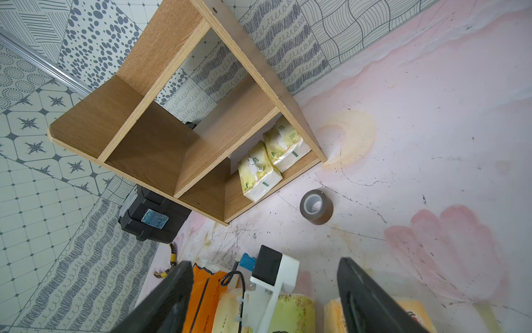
Q1. If the photo were a map with north at the top, would the grey tape roll located at x=316, y=209 be south of the cream-and-orange plastic-wrapped tissue pack located at x=287, y=147?
A: no
B: yes
A1. B

Q2. Which has less clearance from the photo's bottom edge, the grey tape roll located at x=316, y=209 or the cream-and-orange plastic-wrapped tissue pack located at x=287, y=147?
A: the cream-and-orange plastic-wrapped tissue pack
B: the grey tape roll
A2. B

